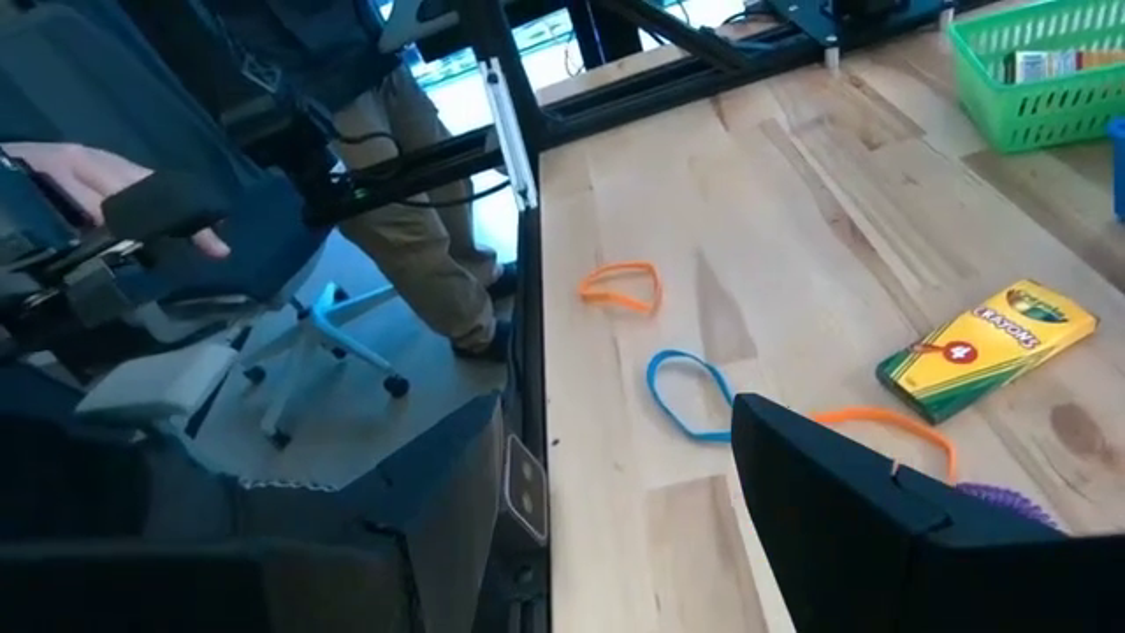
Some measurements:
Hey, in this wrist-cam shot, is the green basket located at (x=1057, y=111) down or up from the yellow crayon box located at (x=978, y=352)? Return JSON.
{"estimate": "up"}
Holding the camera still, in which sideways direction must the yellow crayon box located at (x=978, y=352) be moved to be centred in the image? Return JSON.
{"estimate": "left"}
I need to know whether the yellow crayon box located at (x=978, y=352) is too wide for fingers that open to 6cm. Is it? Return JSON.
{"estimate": false}
